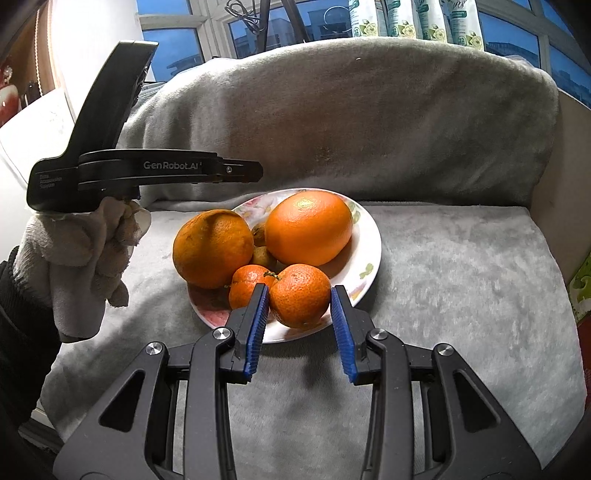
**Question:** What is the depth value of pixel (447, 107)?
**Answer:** 166 mm

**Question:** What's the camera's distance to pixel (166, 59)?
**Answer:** 674 mm

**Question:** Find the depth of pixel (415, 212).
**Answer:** 233 mm

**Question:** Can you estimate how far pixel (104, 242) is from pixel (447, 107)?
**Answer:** 308 mm

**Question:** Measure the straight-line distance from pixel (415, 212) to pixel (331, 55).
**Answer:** 190 mm

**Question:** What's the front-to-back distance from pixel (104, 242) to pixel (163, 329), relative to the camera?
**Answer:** 77 mm

